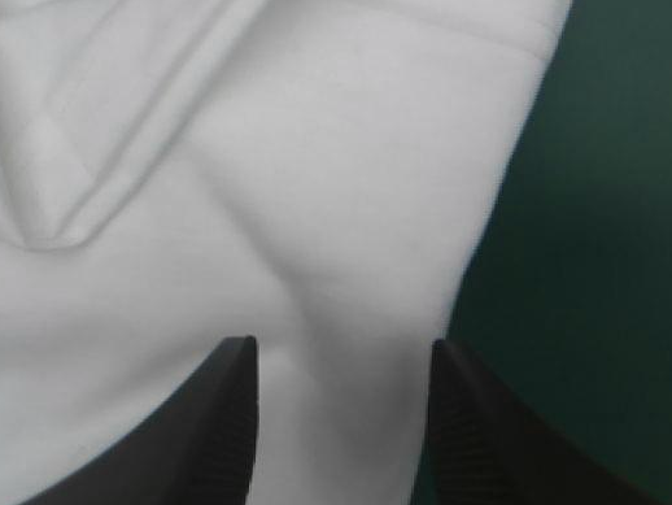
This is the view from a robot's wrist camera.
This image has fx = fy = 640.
the white cloth at column 247, row 169 observed depth: 6.6 in
point-to-point distance the surface at column 483, row 77–the surface at column 269, row 179: 2.3 in
sensor-to-surface at column 483, row 77 distance: 6.0 in
direct distance the white cloth at column 247, row 169–the surface at column 484, row 282: 2.7 in
